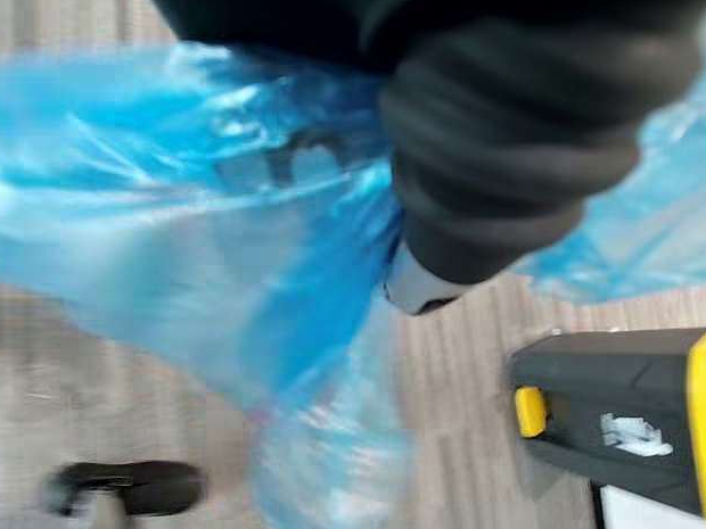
> How much distance separates the camera from point <145, 454>?
a. 52.3 centimetres
b. 110.9 centimetres
a. 52.3 centimetres
> For this image, determine the depth of point <574, 201>.
a. 4.8 centimetres
b. 2.5 centimetres
a. 4.8 centimetres
> Report the depth value at point <567, 114>.
a. 4.1 centimetres
b. 2.8 centimetres
a. 4.1 centimetres
> Is point <552, 451> or point <663, 278> the nearer one?
a. point <552, 451>
b. point <663, 278>
b. point <663, 278>
> From where this photo was taken, how far away is point <267, 125>?
a. 7.8 centimetres
b. 15.5 centimetres
c. 3.9 centimetres
d. 2.0 centimetres
a. 7.8 centimetres
